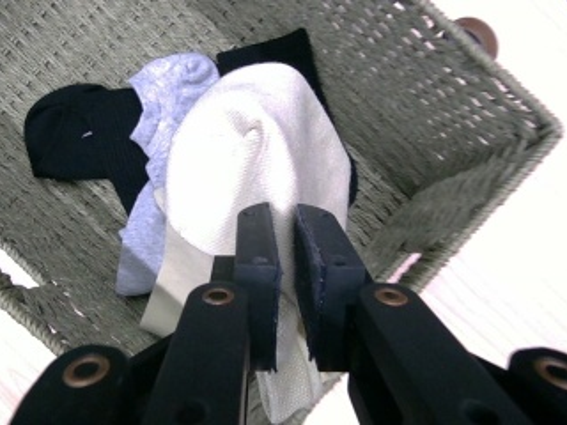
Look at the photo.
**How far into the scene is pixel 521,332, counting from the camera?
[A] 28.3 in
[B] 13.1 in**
B

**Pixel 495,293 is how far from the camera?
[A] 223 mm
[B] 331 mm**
B

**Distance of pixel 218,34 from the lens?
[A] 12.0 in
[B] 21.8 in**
A

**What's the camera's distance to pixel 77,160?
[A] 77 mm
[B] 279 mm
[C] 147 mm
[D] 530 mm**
B

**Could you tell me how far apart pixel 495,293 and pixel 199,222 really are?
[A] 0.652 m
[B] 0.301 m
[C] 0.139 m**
B

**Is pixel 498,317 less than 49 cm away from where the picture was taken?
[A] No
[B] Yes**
B

